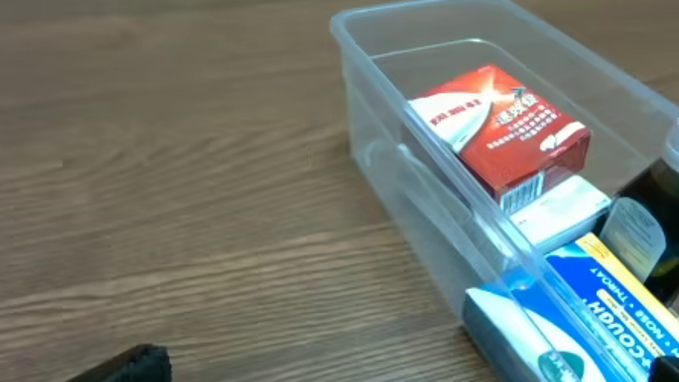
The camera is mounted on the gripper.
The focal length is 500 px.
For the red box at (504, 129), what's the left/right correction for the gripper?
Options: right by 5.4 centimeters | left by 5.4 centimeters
right by 5.4 centimeters
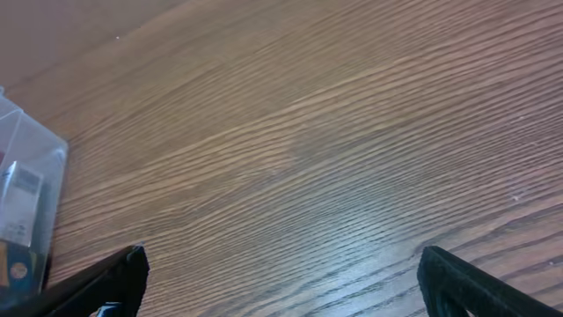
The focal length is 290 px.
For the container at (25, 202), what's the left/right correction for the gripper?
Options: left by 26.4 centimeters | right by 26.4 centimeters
left by 26.4 centimeters
